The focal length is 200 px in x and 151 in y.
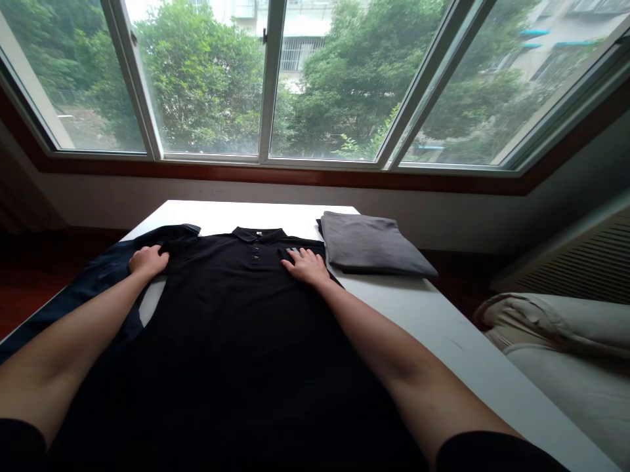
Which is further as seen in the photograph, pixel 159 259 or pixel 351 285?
pixel 351 285

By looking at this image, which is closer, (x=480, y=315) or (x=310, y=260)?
(x=310, y=260)

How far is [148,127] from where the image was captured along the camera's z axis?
925mm

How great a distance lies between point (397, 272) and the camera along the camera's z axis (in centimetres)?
64.5

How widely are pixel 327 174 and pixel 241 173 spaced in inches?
23.95

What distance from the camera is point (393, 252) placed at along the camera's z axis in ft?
2.230

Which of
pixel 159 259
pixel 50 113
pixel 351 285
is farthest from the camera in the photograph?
pixel 50 113

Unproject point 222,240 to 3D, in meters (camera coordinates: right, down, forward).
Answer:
(-0.294, 0.021, 0.614)

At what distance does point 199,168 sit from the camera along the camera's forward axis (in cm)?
128.7

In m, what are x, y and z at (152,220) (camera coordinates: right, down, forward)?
(-0.628, -0.080, 0.661)

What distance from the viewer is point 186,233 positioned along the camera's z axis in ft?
1.873

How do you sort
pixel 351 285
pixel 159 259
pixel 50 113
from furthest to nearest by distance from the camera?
pixel 50 113 > pixel 351 285 > pixel 159 259

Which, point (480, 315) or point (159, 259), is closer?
point (159, 259)

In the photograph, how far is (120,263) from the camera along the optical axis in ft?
1.398

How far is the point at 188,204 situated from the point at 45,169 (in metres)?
1.366

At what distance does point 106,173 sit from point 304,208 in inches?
58.01

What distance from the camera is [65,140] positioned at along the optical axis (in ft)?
3.336

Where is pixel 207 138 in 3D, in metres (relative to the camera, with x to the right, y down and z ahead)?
(-2.542, -3.214, 4.458)

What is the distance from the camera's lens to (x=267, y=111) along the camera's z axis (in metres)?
1.043

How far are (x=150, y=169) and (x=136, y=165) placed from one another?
9.1 centimetres

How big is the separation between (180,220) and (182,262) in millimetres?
318

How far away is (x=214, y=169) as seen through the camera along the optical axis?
134.3cm

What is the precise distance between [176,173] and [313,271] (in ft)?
4.776
